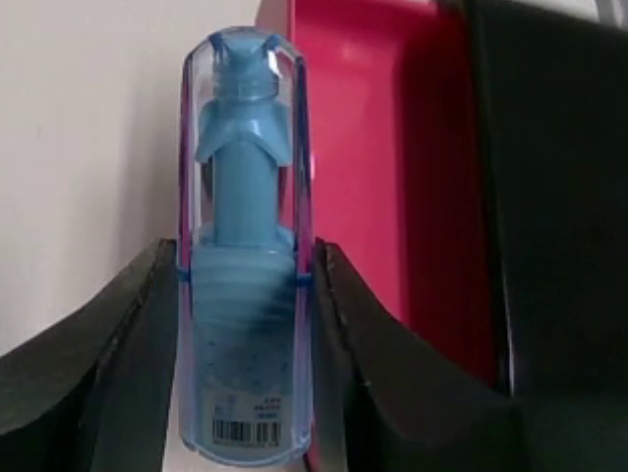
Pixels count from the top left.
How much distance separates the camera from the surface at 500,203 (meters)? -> Close to 0.271 m.
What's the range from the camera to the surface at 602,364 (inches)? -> I'd estimate 10.3 in.
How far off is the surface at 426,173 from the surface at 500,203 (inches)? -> Around 2.0 in, point to point.
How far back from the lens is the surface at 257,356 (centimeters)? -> It's roughly 14.0 cm from the lens.
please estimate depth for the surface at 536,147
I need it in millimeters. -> Close to 286 mm.
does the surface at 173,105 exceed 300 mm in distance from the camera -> yes
